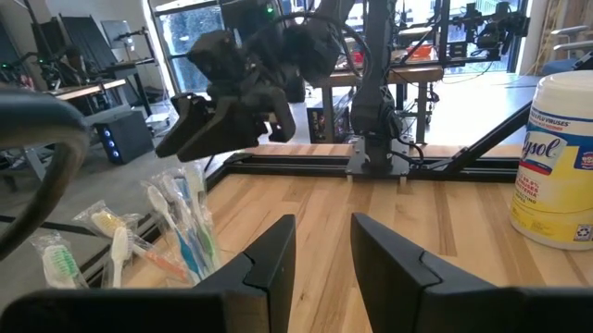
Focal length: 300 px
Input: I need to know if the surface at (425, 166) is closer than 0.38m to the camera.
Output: no
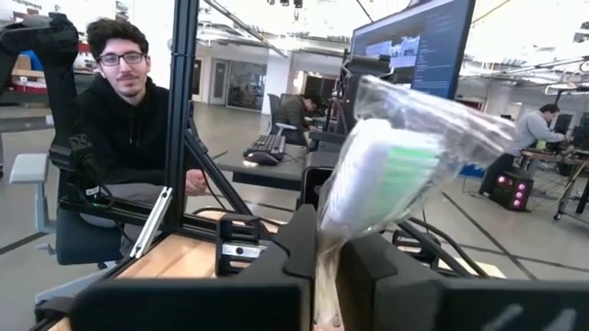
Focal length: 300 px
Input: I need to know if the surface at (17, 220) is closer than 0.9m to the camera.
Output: no
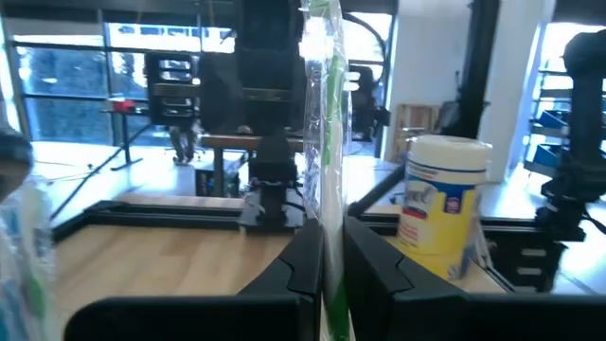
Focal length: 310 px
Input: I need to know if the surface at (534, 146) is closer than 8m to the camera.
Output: yes
